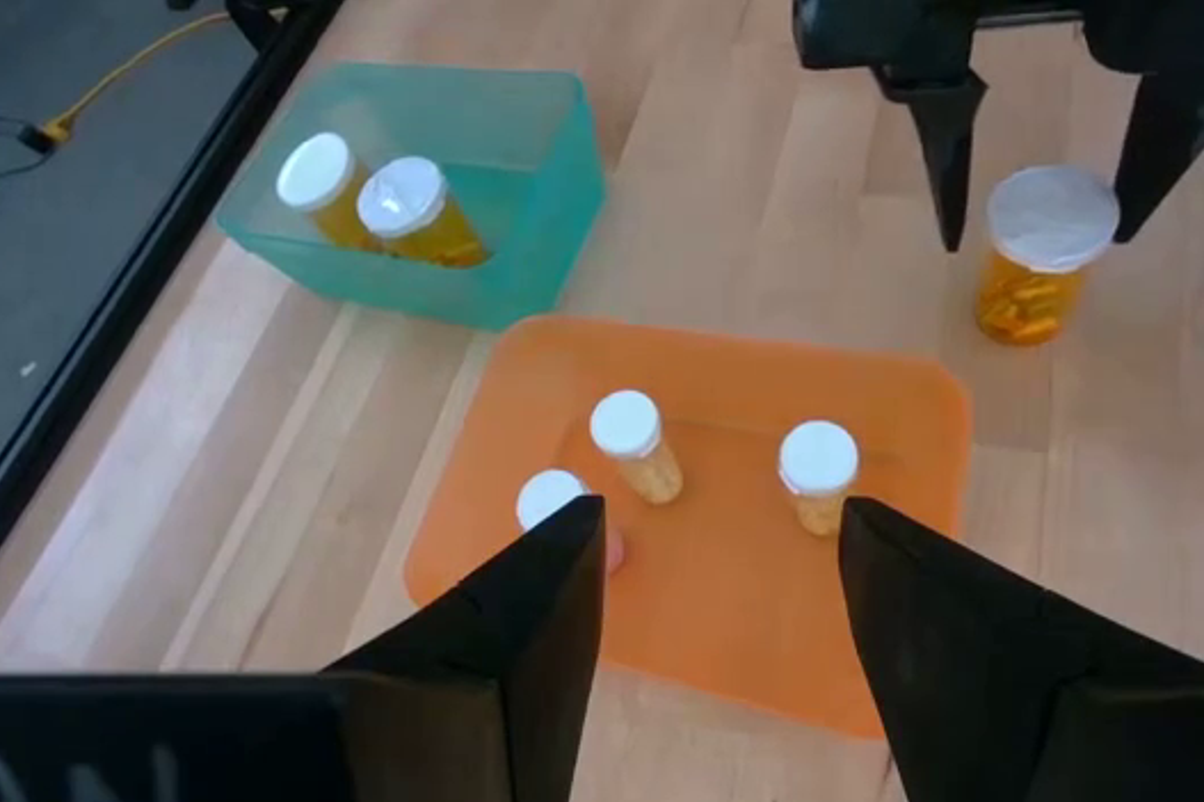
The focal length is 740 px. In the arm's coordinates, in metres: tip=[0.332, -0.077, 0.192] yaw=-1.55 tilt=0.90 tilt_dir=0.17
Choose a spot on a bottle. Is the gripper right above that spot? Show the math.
Bottle: pixel (1049, 247)
Where the gripper would land: (782, 734)
Gap right in the picture ≈ 0.116 m
Gap up in the picture ≈ 0.154 m
Picture right, in the arm's axes = (cos(yaw), sin(yaw)) = (cos(-1.55), sin(-1.55)) = (0.021, -1.000)
Picture up, in the arm's axes = (-sin(yaw), cos(yaw)) = (1.000, 0.021)
Move = gap right * picture right + gap up * picture up = 0.116 * (0.021, -1.000) + 0.154 * (1.000, 0.021) = (0.156, -0.113) m
New position = tip + move = (0.332, -0.077) + (0.156, -0.113) = (0.488, -0.190) m
Distance to move = sqrt(0.156^2 + (-0.113)^2) = 0.193 m
Lined up (within 0.02 m)? 0.193 >= 0.02, so no
